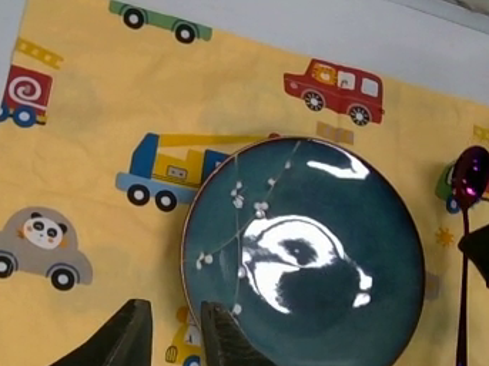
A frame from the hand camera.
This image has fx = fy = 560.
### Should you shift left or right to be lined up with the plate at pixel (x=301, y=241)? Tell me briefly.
Should be right.

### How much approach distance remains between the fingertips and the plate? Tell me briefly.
8.7 inches ahead.

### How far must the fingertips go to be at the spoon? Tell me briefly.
Something like 17.5 inches.

